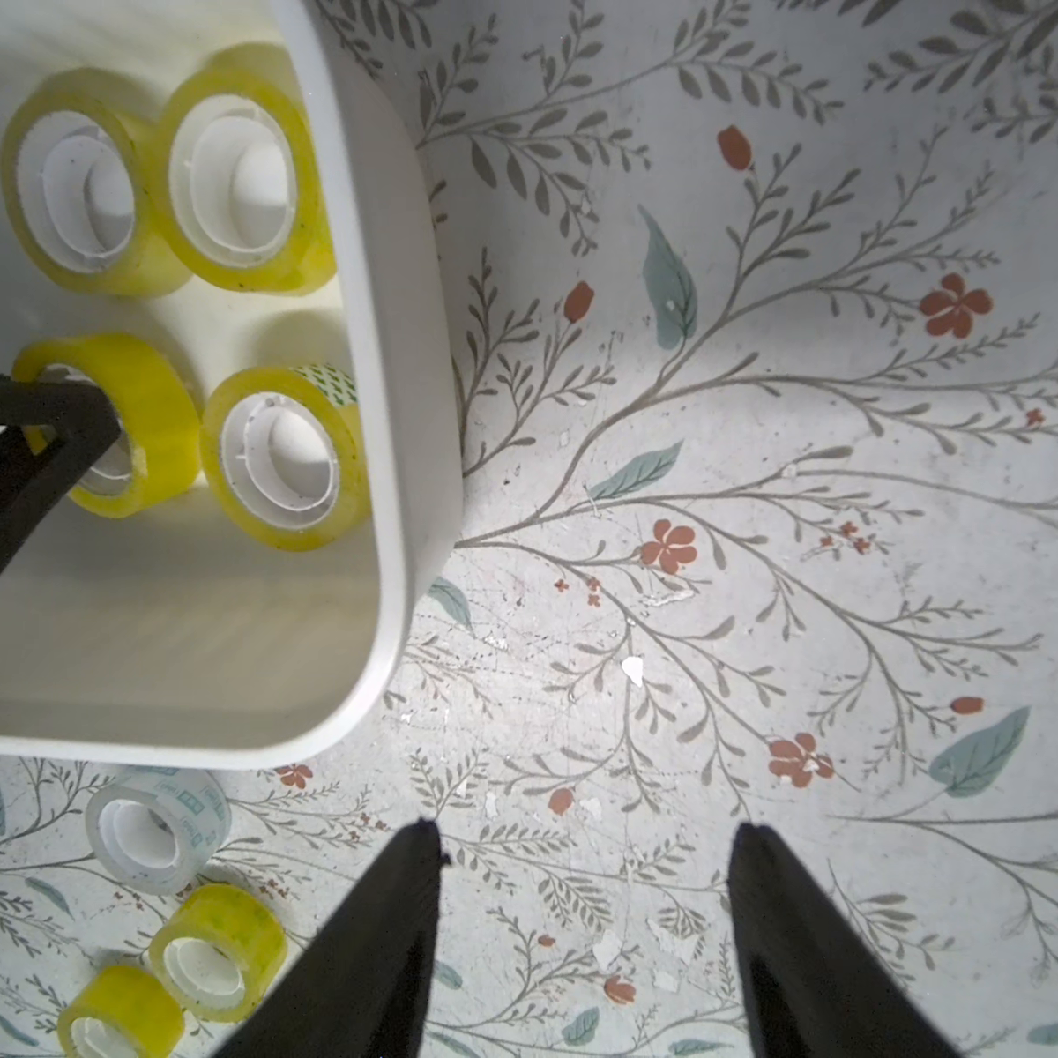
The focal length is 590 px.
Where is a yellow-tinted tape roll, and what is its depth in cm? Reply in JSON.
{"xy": [220, 945], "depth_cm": 23.3}
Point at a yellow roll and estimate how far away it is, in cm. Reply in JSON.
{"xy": [73, 148], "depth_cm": 15.8}
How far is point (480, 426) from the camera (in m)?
0.174
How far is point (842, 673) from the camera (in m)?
0.176
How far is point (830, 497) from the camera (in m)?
0.163
